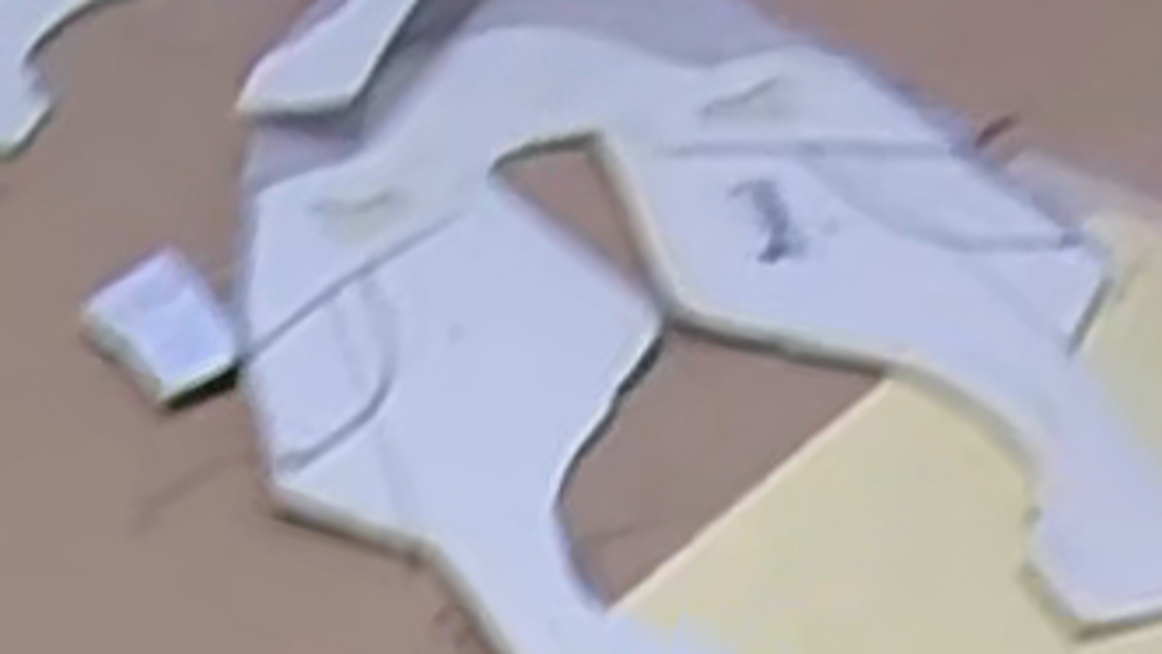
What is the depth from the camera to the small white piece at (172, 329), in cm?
60.3
